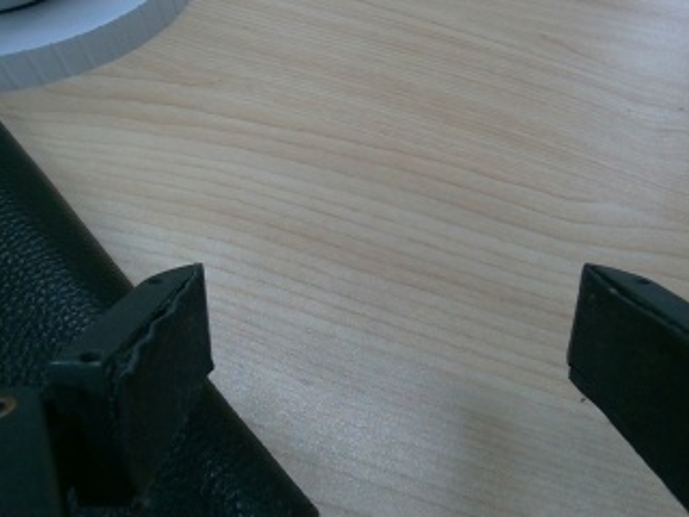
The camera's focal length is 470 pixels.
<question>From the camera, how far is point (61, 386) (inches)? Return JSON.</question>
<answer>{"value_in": 2.4}</answer>
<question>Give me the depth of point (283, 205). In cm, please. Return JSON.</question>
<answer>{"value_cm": 15.8}</answer>
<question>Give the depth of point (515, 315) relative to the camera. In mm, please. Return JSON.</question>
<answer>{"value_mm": 138}</answer>
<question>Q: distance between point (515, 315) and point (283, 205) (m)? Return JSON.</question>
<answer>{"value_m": 0.082}</answer>
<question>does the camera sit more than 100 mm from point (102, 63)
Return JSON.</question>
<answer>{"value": true}</answer>
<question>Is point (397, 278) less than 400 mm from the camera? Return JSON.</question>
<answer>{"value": true}</answer>
